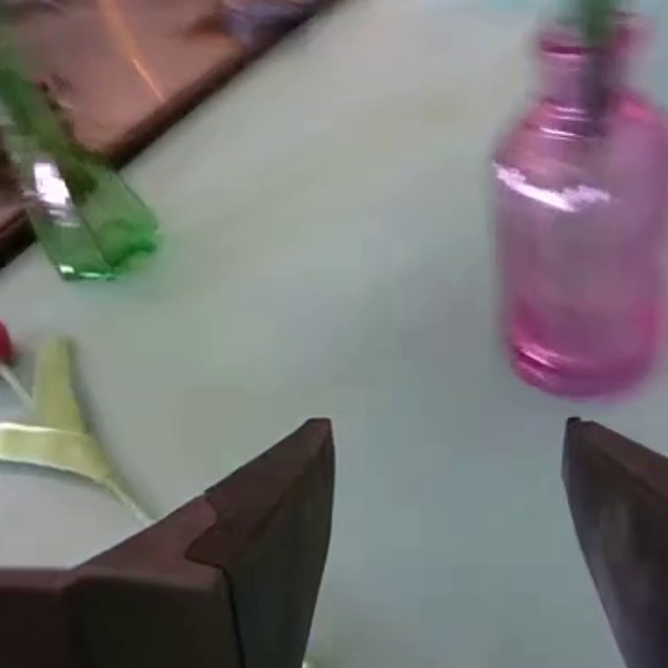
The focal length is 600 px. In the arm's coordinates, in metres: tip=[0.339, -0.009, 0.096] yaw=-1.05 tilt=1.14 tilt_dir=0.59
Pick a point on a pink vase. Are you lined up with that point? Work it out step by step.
Pink vase: at (587, 242)
Where the gripper would land, going straight down: (483, 642)
Offset right in the picture ≈ 0.045 m
Offset up in the picture ≈ 0.089 m
Picture right, in the arm's axes = (cos(yaw), sin(yaw)) = (cos(-1.05), sin(-1.05)) = (0.498, -0.867)
Picture up, in the arm's axes = (-sin(yaw), cos(yaw)) = (0.867, 0.498)
Move = offset right · picture right + offset up · picture up = 0.045 · (0.498, -0.867) + 0.089 · (0.867, 0.498) = (0.100, 0.005) m
Goal = tip + move = (0.339, -0.009) + (0.100, 0.005) = (0.439, -0.004) m
Distance to move = √(0.100² + 0.005²) = 0.100 m
Lined up (within 0.02 m)? 0.100 ≥ 0.02, so no
